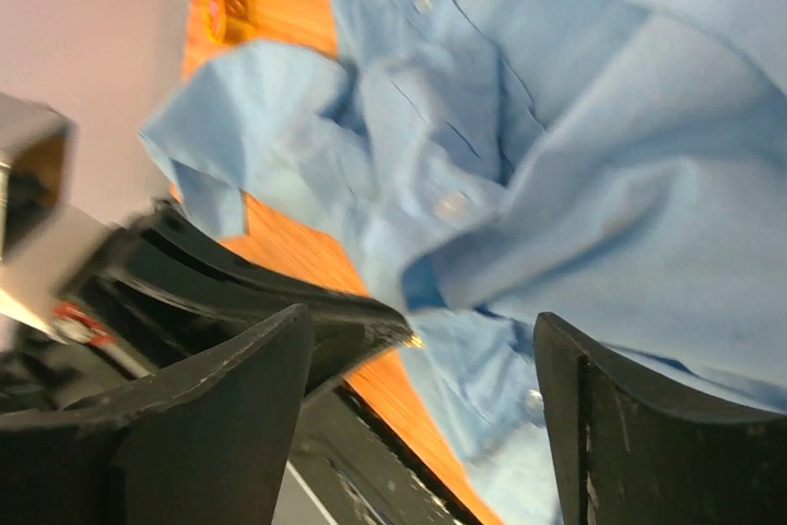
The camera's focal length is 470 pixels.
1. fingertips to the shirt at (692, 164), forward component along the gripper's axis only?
6.7 centimetres
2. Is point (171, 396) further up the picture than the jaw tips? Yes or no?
No
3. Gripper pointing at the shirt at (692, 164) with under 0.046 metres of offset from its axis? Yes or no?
No
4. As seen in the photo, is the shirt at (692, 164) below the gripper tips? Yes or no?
No
